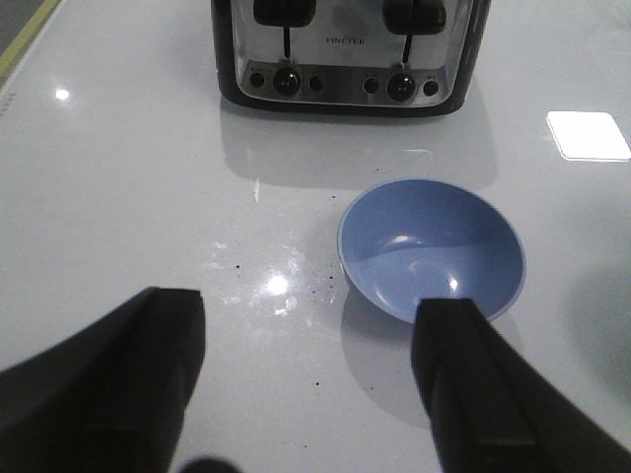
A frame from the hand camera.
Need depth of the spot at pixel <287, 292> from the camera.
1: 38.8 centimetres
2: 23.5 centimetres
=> 1
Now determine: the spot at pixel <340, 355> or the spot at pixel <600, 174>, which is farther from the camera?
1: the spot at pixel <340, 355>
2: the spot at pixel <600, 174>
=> 2
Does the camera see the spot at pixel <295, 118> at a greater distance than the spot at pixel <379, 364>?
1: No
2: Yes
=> 2
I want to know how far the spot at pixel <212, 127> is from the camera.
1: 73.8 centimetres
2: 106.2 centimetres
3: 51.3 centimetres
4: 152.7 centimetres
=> 3
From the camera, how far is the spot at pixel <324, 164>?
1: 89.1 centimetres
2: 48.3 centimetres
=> 2
